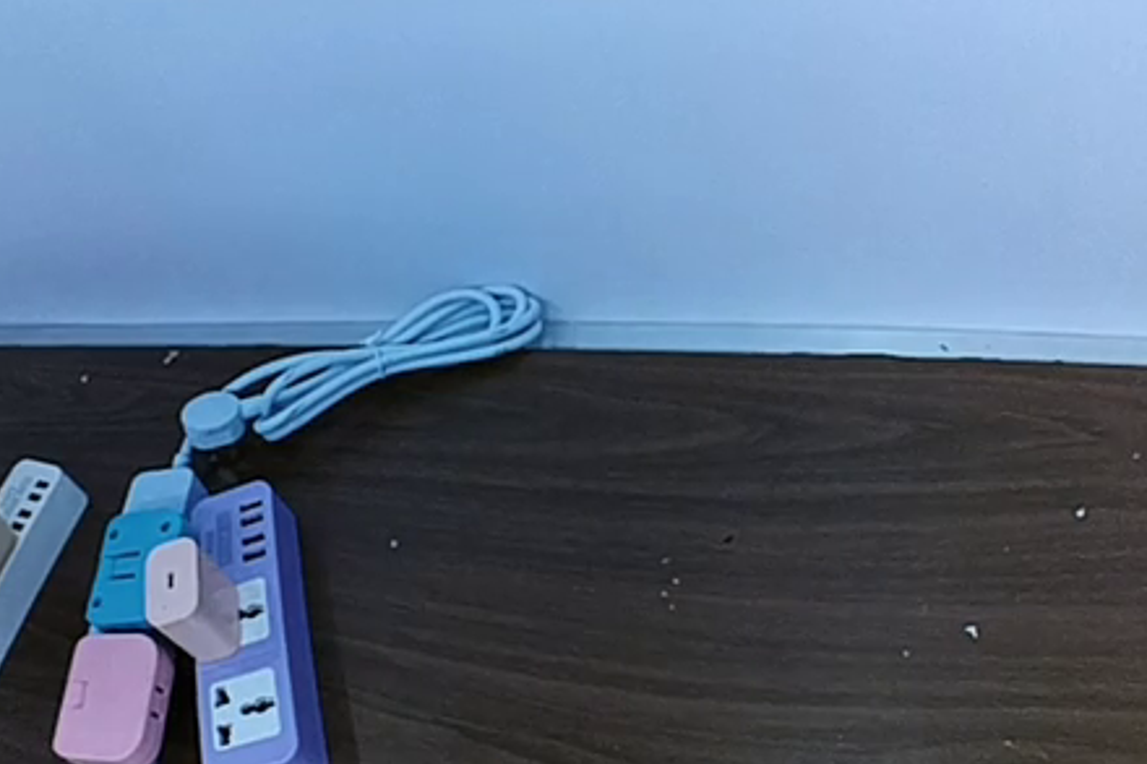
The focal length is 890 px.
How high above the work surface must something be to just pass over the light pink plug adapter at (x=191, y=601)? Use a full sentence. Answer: Measured up from the work surface, the highest point of the light pink plug adapter at (x=191, y=601) is at 0.074m.
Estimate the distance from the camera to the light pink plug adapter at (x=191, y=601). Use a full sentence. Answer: The range from the camera to the light pink plug adapter at (x=191, y=601) is 0.347m.
